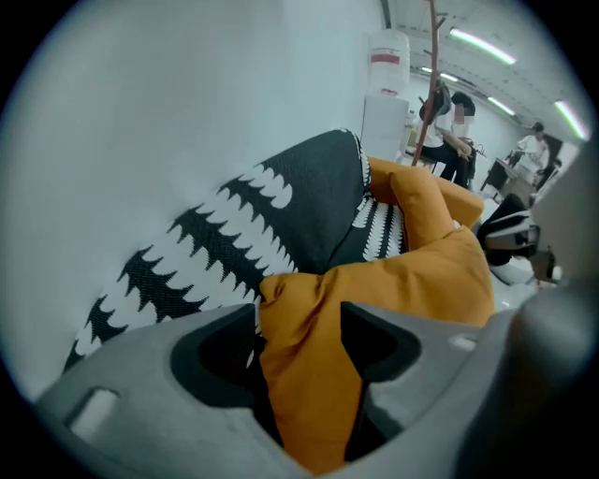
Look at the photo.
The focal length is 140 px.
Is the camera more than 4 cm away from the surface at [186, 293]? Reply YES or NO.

YES.

